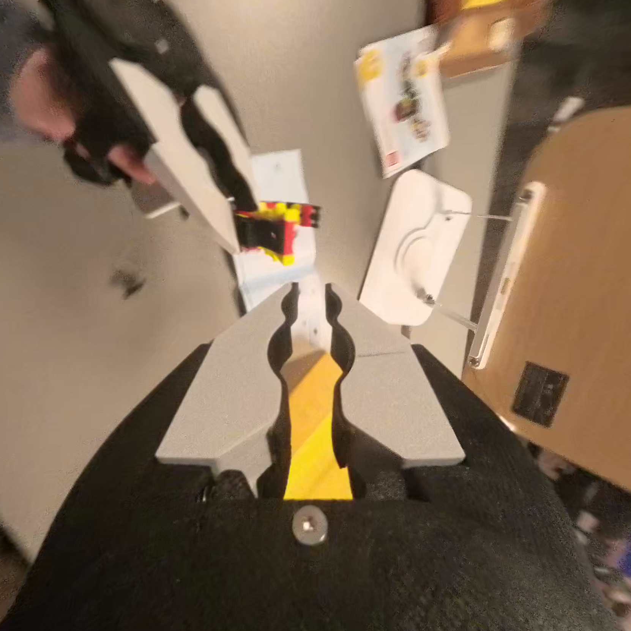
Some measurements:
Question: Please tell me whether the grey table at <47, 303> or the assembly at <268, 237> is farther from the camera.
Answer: the grey table

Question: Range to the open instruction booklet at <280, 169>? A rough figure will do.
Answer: 35 cm

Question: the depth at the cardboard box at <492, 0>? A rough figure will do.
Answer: 34 cm

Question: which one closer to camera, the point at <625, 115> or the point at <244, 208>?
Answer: the point at <244, 208>

